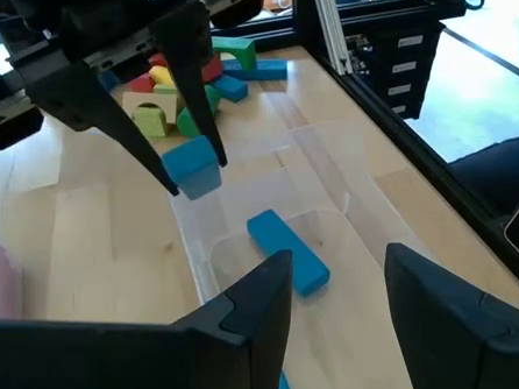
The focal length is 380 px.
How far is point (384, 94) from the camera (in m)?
0.67
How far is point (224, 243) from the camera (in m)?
0.31
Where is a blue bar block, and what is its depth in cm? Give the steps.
Pixel: (271, 68)
Opposite edges: (224, 69), (286, 69)
Size in the image = 286 - 224 = 62 px
True size ~ 7.9 cm
Distance = focal length * true size / size in the image = 380 * 7.9 / 62 = 48.4 cm
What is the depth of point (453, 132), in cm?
160.7
